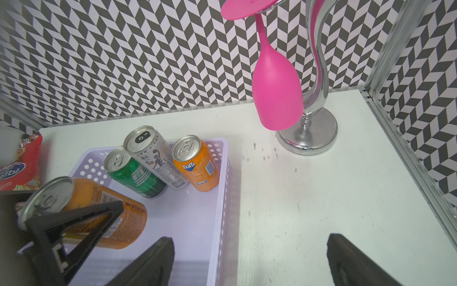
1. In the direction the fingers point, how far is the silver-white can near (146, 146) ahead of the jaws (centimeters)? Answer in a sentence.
The forward distance from the fingertips along the gripper's axis to the silver-white can near (146, 146) is 17.0 cm.
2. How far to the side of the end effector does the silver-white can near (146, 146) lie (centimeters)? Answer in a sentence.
The lateral shift required before the jaws line up with the silver-white can near (146, 146) is 15.6 cm to the left.
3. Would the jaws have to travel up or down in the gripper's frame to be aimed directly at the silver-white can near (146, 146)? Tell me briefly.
Shift down.
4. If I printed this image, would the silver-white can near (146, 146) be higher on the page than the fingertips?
Yes.
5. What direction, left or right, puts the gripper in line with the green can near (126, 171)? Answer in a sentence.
To center on the green can near (126, 171), the arm must translate left.
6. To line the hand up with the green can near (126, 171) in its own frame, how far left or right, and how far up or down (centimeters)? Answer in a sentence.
The gripper should go 20.6 cm to the left and 7.0 cm down.
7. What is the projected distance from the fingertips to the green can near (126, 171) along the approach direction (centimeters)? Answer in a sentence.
Along where the gripper points, the separation between its tips and the green can near (126, 171) is 17.2 cm.
